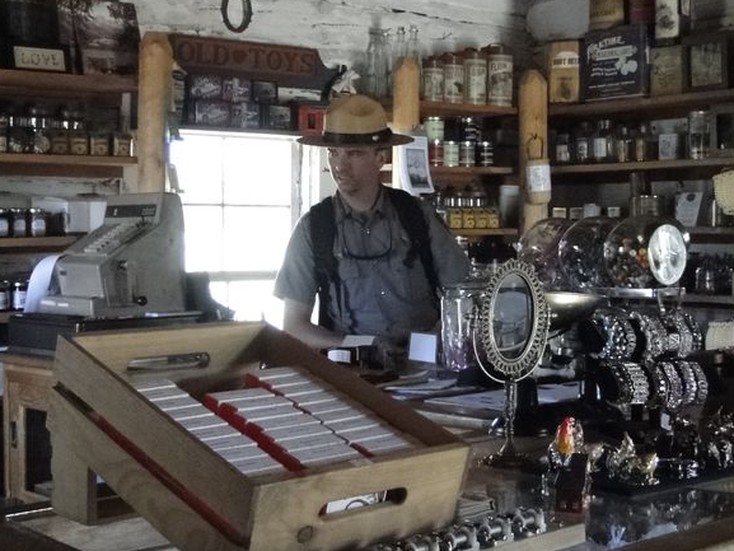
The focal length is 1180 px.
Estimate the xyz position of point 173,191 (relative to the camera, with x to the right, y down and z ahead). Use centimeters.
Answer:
(-71, -31, 431)

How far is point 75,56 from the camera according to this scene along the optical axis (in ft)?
15.8

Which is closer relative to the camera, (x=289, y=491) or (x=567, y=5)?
(x=289, y=491)

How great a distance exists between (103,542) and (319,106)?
4.55 meters

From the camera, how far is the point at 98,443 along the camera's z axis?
135cm

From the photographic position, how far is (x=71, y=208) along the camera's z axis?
4815 mm

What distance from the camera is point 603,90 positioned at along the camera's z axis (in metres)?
5.97

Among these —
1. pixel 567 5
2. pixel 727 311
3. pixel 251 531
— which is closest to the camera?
pixel 251 531

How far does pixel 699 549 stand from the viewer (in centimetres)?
145

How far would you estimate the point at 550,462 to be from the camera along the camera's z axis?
1756mm

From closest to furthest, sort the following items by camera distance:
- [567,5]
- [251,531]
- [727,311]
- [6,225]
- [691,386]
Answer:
1. [251,531]
2. [691,386]
3. [6,225]
4. [727,311]
5. [567,5]

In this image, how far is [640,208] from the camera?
229 inches

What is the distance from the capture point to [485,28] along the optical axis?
6815 mm

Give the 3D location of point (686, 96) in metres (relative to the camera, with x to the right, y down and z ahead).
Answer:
(1.54, -0.86, 5.63)

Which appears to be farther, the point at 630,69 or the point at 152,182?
the point at 630,69

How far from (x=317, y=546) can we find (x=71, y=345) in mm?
373

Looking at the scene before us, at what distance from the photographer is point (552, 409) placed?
2.20m

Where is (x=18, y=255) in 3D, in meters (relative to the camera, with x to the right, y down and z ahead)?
(-1.45, -0.09, 4.91)

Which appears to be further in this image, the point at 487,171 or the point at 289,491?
the point at 487,171

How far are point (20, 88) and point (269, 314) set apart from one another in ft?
6.11

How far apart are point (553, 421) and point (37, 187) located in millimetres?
3447

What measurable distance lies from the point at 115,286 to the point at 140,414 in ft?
7.28

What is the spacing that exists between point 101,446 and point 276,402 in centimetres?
21
